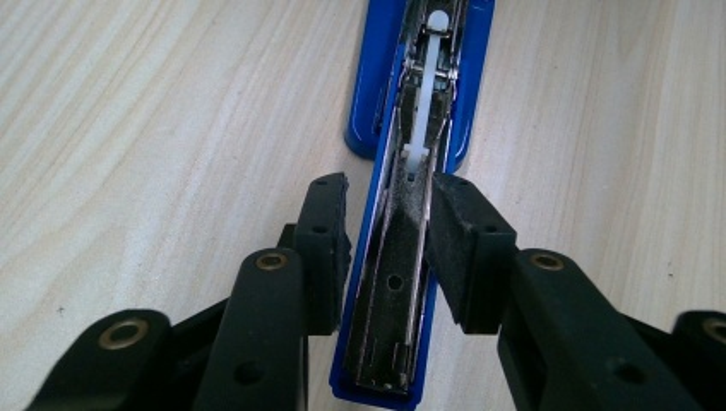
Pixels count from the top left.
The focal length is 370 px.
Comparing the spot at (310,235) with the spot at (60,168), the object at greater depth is the spot at (60,168).
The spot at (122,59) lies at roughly 15.2 cm from the camera.
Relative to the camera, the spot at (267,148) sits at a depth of 14.8 cm.
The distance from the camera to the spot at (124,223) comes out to 13.4 cm.
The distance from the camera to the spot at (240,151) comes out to 14.6 cm.
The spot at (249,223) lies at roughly 13.9 cm from the camera.
